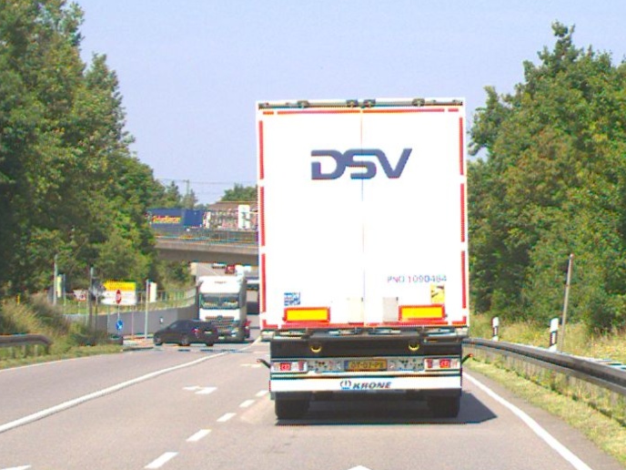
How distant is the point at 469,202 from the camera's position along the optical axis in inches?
1469

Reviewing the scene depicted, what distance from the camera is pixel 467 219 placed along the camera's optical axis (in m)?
37.3

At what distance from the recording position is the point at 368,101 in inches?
1472

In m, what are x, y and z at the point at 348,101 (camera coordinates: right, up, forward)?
(0.42, 1.58, 37.41)

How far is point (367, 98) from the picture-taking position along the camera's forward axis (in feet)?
123

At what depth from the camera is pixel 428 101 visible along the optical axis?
3738cm

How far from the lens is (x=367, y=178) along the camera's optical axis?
123 ft

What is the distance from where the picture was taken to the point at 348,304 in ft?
122

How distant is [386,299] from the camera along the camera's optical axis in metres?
37.3

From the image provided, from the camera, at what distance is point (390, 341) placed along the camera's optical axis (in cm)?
4083
